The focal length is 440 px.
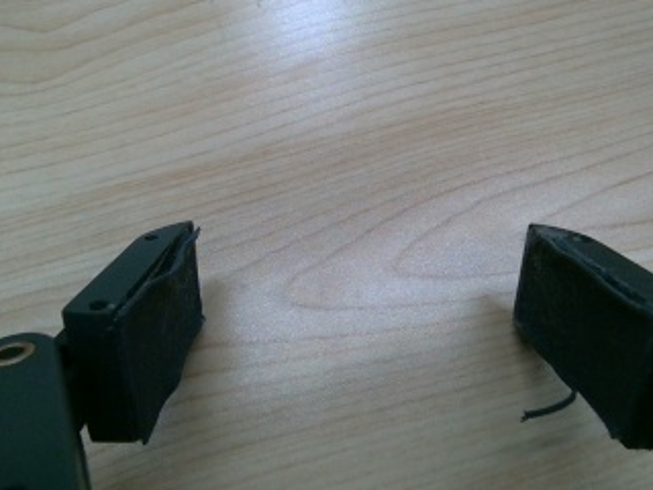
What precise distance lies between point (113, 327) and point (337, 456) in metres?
0.057

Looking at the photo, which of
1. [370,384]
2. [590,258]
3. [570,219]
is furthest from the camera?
[570,219]

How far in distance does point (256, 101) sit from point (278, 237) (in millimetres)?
50

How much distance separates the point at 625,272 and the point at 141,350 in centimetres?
7.7

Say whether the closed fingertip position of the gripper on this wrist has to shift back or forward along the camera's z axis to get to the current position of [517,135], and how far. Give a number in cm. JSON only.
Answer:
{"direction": "forward", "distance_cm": 2.1}

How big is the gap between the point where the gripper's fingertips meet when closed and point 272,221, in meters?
0.026

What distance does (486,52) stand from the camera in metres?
0.151

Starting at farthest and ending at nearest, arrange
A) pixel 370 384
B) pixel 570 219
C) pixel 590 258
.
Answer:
1. pixel 570 219
2. pixel 370 384
3. pixel 590 258

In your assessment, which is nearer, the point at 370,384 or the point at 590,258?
the point at 590,258

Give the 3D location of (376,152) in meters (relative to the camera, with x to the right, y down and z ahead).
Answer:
(0.015, -0.027, 0.131)

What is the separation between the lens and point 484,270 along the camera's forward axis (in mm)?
115

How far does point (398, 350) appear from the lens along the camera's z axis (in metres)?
0.105

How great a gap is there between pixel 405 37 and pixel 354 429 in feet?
0.417

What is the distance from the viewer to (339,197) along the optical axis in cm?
12.4

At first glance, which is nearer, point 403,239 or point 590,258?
point 590,258

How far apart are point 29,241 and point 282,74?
9.0cm

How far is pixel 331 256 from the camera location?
11.6 cm

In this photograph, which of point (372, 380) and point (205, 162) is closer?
point (372, 380)

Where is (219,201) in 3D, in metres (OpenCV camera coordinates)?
(-0.030, -0.012, 0.123)

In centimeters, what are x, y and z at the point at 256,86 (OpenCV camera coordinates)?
(-2.3, -5.1, 14.2)

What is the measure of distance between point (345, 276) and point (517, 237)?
0.155ft

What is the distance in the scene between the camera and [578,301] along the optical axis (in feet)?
0.247

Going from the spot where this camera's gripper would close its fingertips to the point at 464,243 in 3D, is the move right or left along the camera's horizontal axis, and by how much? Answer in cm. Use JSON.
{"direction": "right", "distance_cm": 3.0}

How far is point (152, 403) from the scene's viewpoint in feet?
0.233

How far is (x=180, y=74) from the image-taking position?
5.68 inches

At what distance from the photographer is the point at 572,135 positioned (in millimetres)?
135

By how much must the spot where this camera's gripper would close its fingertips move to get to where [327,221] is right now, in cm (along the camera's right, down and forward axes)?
(-0.6, -1.4, 0.7)
